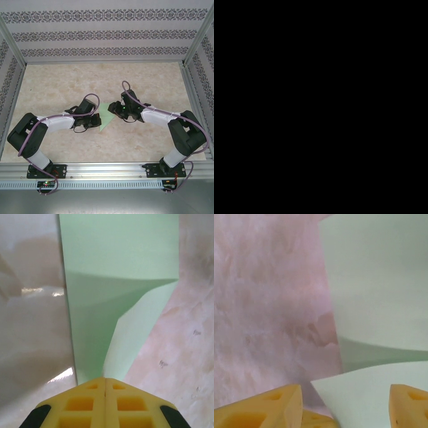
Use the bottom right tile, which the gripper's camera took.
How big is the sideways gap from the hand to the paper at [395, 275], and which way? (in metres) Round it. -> That's 0.03 metres to the right.
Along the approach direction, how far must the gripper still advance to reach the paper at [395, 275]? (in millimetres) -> Looks like 69 millimetres.
